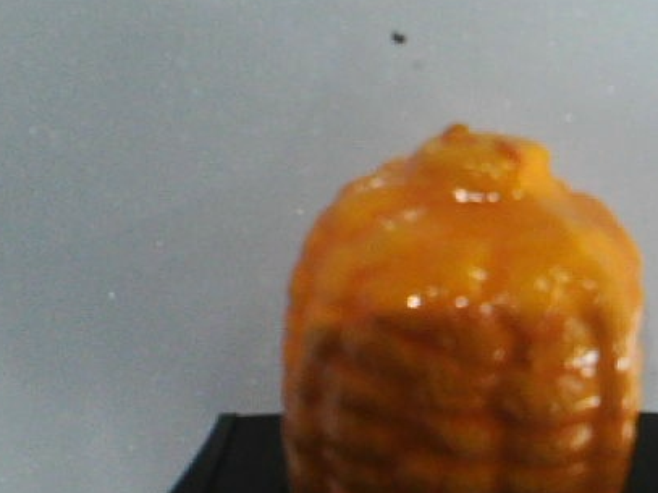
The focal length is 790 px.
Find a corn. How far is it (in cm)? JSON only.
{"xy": [463, 356], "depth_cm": 7.6}
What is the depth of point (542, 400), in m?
0.079
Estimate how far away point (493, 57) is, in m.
0.106
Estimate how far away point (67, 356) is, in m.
0.120
